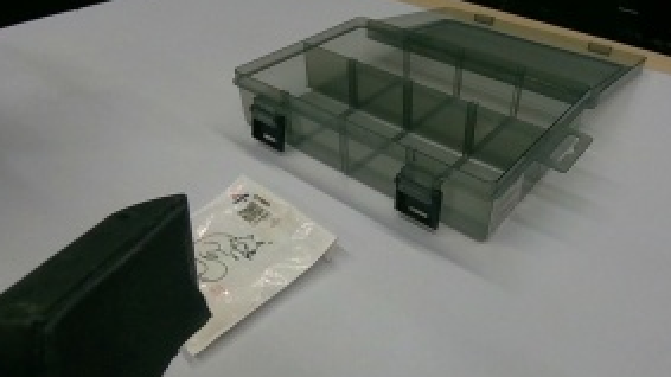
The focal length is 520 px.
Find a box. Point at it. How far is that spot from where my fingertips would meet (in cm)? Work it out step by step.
Where the fingertips would meet: at (438, 209), depth ~ 11.2 cm
Box: at (387, 112), depth ~ 35.9 cm
Forward = object depth - fingertip depth = 35.9 - 11.2 = 24.7 cm
Right of the fingertips ~ -1.6 cm
Down from the fingertips ~ -5.3 cm
Distance = sqrt(forward**2 + right**2 + down**2) = sqrt(24.7**2 + (-1.6)**2 + (-5.3)**2) = 25.3 cm
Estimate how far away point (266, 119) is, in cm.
32.3
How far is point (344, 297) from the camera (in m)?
0.243
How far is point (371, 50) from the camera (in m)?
0.424
